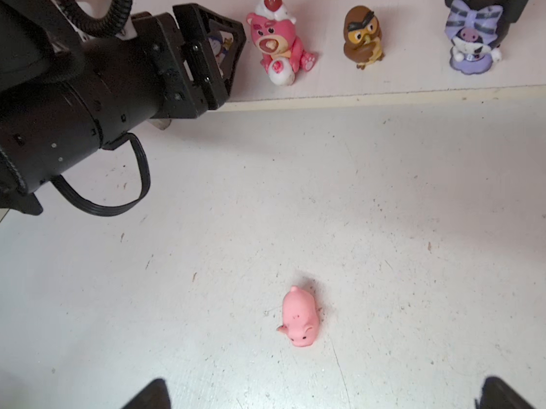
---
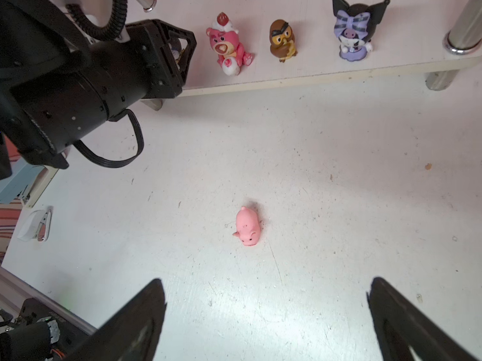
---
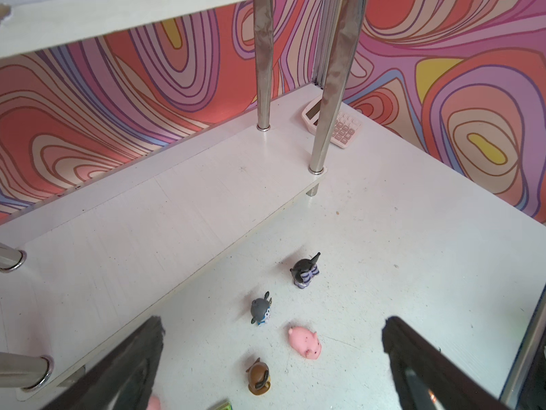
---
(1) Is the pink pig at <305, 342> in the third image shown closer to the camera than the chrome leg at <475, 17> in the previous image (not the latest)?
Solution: no
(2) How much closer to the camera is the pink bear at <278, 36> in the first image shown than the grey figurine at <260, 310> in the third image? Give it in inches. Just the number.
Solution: 2.1
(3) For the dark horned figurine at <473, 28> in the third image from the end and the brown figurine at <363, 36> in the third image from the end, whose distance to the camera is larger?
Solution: brown figurine
